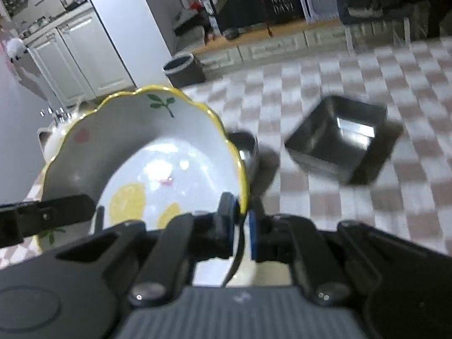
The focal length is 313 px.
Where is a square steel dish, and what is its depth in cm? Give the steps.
Position in the image: (342, 139)
Endpoints: (307, 115), (367, 150)
Apparent size = sqrt((367 - 307)**2 + (150 - 115)**2) = 69 px
Physical size ~ 10.0 cm
Distance = focal length * physical size / apparent size = 313 * 10.0 / 69 = 45.4 cm
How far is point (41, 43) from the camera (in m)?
2.249
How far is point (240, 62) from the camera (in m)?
2.191
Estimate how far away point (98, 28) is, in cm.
211.2
